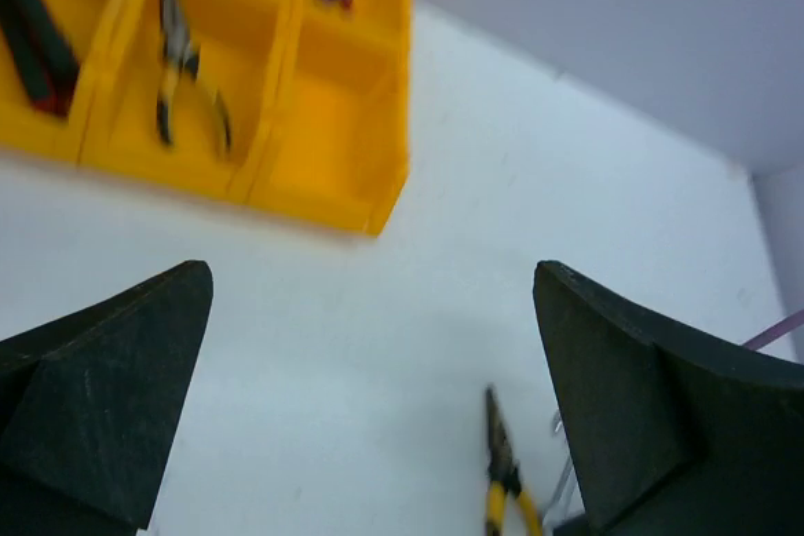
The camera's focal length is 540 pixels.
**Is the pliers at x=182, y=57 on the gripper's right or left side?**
left

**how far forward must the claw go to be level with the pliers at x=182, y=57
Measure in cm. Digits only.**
28.2

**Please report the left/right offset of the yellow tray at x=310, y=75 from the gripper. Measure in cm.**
left by 7.4

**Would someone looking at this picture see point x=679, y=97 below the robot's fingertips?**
no

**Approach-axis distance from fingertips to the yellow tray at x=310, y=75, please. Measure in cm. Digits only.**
35.9

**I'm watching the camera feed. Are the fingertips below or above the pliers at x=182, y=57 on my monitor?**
below

